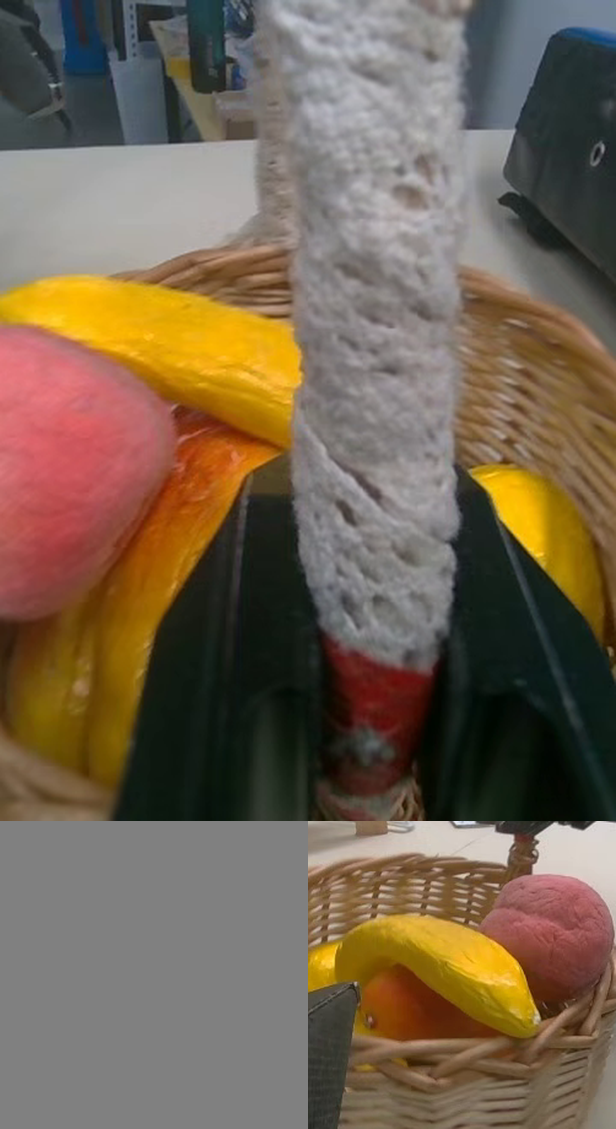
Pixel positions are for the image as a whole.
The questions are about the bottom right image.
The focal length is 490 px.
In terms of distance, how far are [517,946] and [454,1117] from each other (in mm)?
76

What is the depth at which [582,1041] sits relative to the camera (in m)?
0.180

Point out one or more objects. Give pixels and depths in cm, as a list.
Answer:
- orange-red mango (399,1010): 19.8 cm

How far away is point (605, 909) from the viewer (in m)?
0.218

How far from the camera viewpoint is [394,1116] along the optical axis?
17.4 centimetres

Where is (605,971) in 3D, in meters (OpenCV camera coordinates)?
(0.062, -0.002, 0.209)

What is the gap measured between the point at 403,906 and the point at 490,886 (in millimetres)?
64

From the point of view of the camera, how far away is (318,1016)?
0.080 meters

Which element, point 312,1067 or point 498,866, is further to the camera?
point 498,866

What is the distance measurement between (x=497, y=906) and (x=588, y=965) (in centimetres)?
5.5

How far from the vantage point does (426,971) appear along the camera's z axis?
0.183m

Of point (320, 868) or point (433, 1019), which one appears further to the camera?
point (320, 868)

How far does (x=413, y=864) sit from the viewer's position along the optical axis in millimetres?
328

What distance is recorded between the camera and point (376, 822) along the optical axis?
0.698 m

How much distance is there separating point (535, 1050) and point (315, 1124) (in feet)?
0.350

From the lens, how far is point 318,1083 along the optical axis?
3.05 inches

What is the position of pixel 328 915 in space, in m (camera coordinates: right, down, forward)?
(-0.088, -0.040, 0.319)

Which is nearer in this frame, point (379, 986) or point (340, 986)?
point (340, 986)
